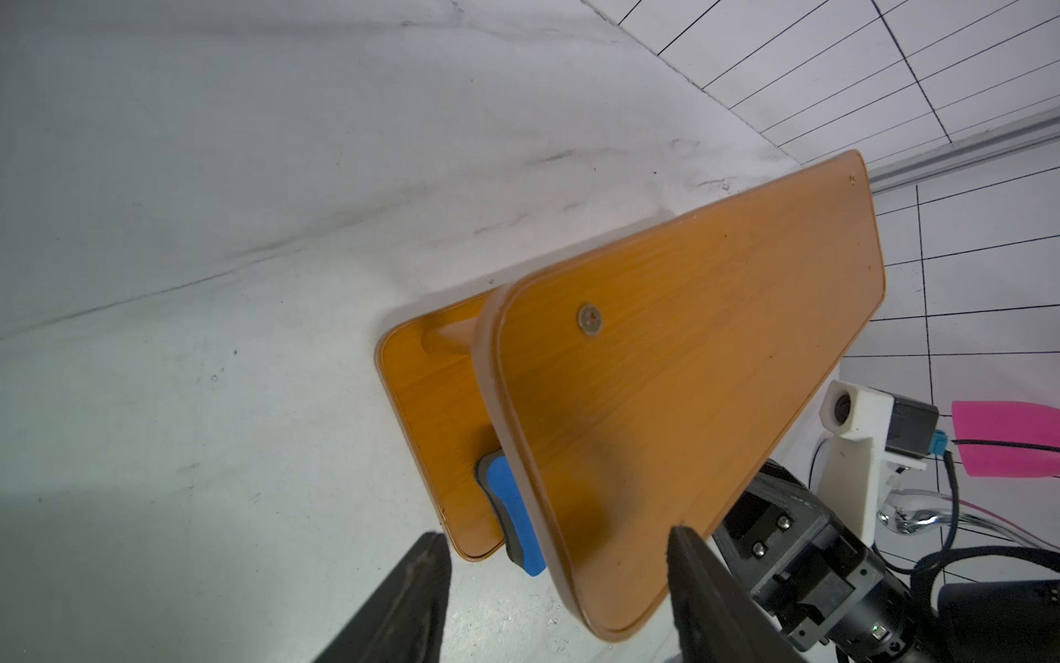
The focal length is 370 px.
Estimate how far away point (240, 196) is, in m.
0.171
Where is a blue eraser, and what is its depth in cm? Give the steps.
Pixel: (494, 477)
Edge pixels: (486, 456), (536, 575)
Size in the image = √((536 - 486)² + (575 - 456)²) = 129 px
Physical size ≈ 7.0 cm
Depth = focal length · physical size / size in the image = 370 · 7.0 / 129 = 20.1 cm
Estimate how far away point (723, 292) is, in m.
0.139
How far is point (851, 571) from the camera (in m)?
0.194
